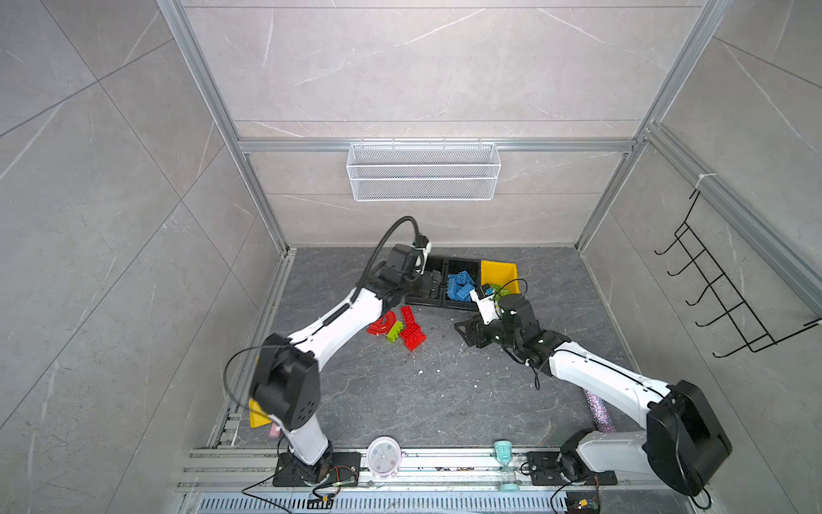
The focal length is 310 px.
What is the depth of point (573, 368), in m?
0.553
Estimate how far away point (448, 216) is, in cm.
116.5
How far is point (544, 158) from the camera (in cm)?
98.6
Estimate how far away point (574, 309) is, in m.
1.057
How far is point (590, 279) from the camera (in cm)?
120.5
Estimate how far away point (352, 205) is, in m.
1.133
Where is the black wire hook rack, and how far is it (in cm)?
(722, 285), 70.6 cm
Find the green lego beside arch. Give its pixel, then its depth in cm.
(397, 328), 97.1 cm
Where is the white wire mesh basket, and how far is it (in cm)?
(394, 170), 91.9 cm
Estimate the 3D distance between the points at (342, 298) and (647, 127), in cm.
106.1
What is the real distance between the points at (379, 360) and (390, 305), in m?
0.365
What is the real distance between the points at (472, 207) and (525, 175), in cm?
20.6
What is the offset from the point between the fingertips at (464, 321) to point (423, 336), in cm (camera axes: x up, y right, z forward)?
-6.4, -10.9, 12.1
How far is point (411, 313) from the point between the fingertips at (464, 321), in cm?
22.8
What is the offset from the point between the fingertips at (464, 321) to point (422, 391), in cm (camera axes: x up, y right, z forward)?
-19.9, -11.3, 2.2
